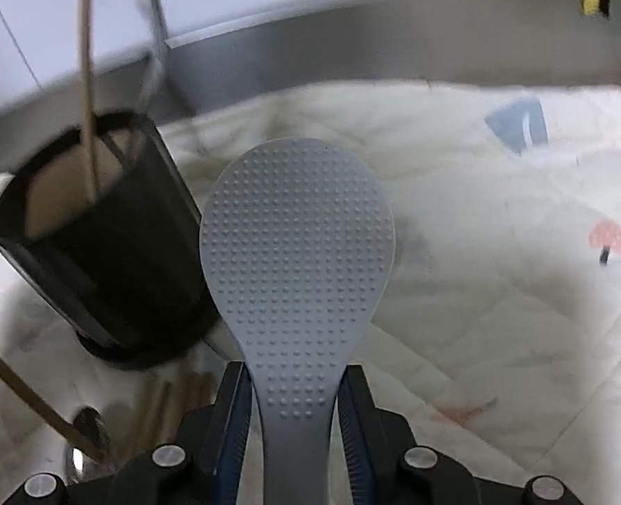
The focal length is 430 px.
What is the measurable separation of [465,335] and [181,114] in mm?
249

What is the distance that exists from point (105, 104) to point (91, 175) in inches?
3.99

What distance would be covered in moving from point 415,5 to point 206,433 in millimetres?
274

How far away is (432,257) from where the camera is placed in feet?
0.776

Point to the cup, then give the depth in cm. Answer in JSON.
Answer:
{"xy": [109, 241], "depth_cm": 16.9}

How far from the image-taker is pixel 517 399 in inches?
6.88

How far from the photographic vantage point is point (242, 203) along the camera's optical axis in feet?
0.432

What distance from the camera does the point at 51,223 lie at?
0.707 feet

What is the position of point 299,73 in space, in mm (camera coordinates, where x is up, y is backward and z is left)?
(126, -280, 7)

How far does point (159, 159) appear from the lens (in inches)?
7.35

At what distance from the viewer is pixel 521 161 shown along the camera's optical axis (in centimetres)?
26.5

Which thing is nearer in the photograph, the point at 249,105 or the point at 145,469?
the point at 145,469

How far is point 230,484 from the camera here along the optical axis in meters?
0.077

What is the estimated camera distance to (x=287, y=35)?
0.851ft

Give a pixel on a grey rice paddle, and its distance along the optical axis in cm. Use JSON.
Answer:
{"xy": [296, 255], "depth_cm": 12.9}

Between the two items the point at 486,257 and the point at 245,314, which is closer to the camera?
the point at 245,314

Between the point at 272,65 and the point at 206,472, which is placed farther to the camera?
the point at 272,65

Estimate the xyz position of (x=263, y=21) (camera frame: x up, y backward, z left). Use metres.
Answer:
(0.154, -0.252, 0.030)

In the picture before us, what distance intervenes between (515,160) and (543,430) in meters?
0.183
